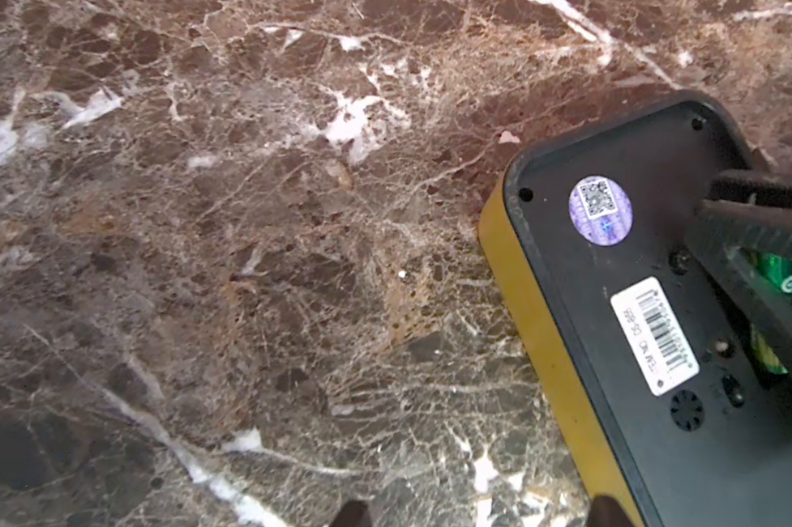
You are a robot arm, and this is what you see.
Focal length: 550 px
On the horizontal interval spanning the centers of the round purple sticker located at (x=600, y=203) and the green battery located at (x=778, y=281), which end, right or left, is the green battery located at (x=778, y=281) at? Right.
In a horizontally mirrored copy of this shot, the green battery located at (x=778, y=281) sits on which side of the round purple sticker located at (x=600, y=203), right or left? Left.
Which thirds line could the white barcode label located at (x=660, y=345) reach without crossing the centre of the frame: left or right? Right.
